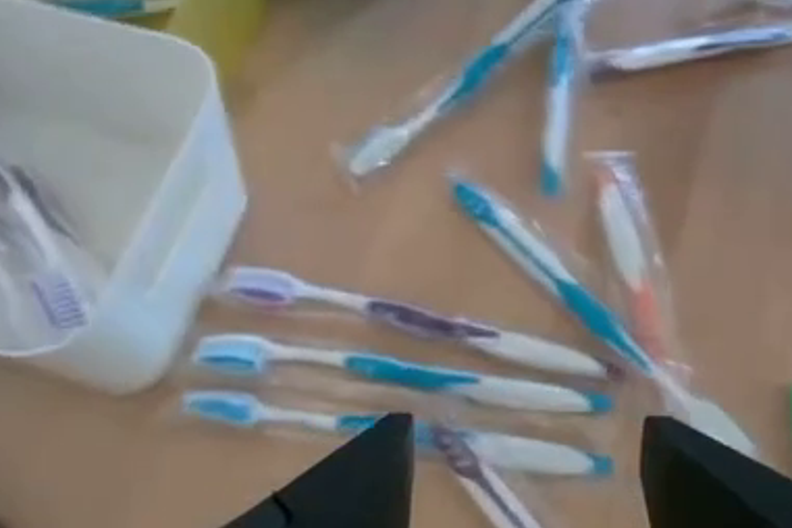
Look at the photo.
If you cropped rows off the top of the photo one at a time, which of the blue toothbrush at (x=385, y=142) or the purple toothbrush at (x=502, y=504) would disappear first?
the blue toothbrush
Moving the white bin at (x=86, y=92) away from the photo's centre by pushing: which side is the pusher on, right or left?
right
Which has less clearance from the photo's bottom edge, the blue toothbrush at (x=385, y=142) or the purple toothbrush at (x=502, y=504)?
the purple toothbrush
